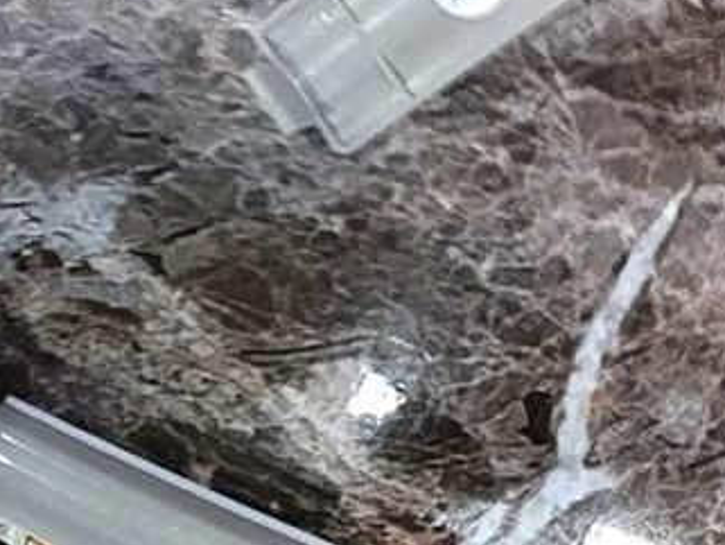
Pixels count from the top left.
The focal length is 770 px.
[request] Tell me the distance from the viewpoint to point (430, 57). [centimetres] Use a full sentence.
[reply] The depth of point (430, 57) is 10.8cm.
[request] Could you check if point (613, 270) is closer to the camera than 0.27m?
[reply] Yep
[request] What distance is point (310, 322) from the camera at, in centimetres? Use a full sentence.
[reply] In this image, the depth of point (310, 322) is roughly 12.2cm.
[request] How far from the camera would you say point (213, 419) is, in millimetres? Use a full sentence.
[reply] Along the camera's viewing axis, point (213, 419) is 129mm out.
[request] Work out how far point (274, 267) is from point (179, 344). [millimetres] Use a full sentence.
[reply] The distance of point (274, 267) from point (179, 344) is about 22mm.
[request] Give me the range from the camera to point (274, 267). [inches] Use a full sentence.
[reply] The estimated depth of point (274, 267) from the camera is 4.8in.
